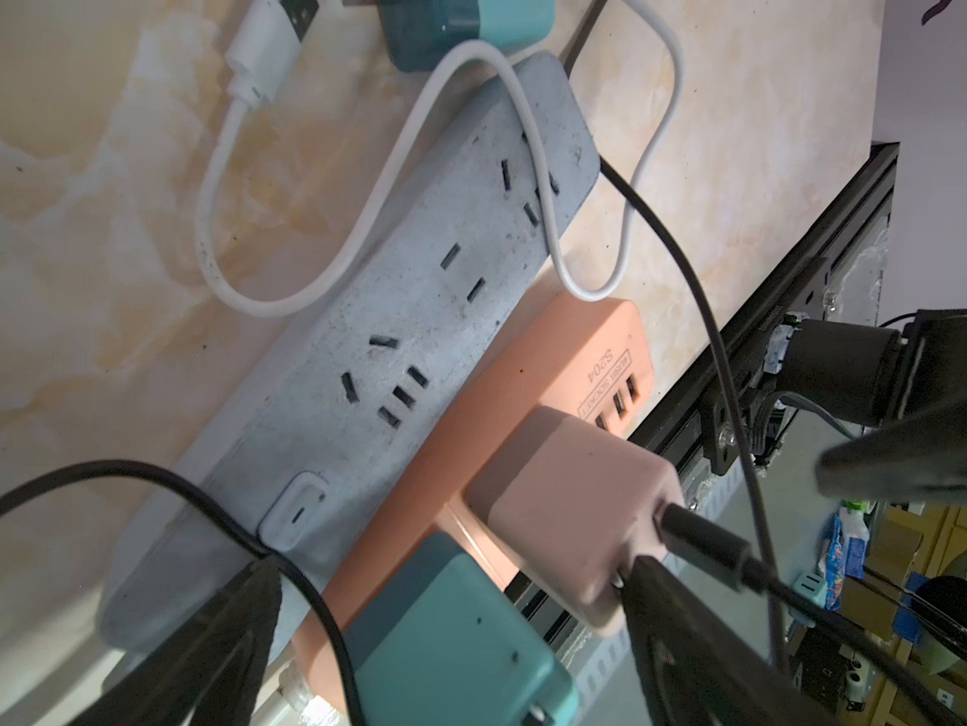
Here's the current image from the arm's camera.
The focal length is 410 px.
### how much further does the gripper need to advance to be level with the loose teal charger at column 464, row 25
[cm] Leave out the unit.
6.3

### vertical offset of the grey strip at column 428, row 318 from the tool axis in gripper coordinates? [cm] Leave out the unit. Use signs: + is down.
-4.7

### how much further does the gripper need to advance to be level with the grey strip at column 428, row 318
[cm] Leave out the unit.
3.9

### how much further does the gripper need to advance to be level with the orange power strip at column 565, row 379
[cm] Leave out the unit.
6.2

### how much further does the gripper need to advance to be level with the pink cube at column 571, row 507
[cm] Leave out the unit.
1.4

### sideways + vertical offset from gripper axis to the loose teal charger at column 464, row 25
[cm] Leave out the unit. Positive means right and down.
[0.5, -11.1]

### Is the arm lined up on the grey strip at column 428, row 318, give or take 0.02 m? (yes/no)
No.

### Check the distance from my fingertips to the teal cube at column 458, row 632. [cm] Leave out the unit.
1.0

